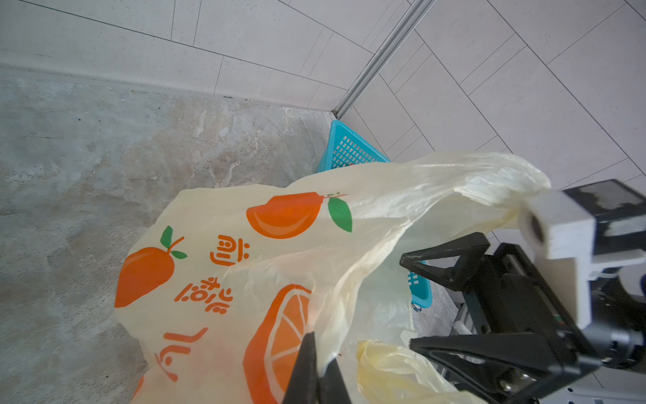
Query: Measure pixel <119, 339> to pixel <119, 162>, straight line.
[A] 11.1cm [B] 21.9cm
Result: [B] 21.9cm
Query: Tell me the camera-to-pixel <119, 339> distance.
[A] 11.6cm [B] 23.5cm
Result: [B] 23.5cm
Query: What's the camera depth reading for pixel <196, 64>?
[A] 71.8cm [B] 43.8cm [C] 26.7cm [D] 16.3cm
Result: [B] 43.8cm
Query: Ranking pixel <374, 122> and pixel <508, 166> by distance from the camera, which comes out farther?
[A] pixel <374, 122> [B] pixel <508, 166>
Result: [A] pixel <374, 122>
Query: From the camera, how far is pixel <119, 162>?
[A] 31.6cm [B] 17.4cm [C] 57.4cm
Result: [A] 31.6cm
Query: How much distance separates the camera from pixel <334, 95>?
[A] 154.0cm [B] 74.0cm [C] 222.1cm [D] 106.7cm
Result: [B] 74.0cm
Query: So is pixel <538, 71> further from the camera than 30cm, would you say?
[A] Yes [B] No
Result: [A] Yes
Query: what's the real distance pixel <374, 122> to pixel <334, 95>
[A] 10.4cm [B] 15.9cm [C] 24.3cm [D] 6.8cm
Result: [B] 15.9cm
